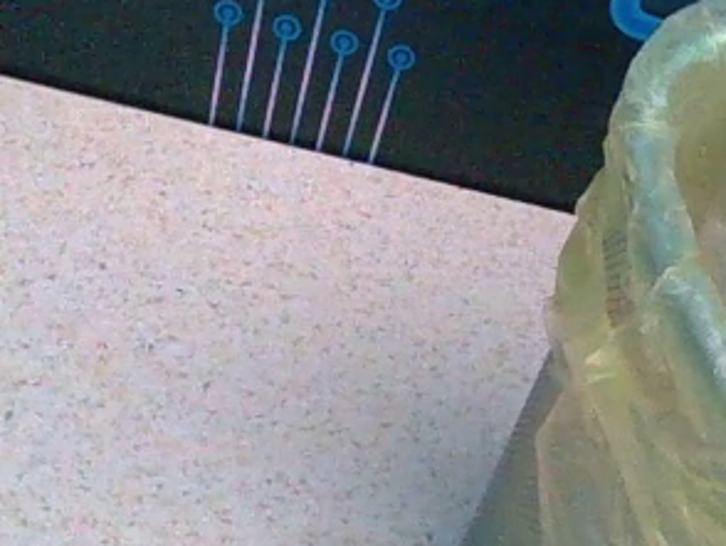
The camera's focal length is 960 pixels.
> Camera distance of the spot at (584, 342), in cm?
Approximately 24.2 cm.
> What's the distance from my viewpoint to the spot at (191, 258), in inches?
Approximately 22.3 in.
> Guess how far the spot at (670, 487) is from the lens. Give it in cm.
Approximately 22.1 cm.
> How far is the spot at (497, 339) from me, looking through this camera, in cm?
Approximately 57.6 cm.
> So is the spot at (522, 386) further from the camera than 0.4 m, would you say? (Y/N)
Y.
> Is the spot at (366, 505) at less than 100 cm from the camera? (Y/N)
Y.
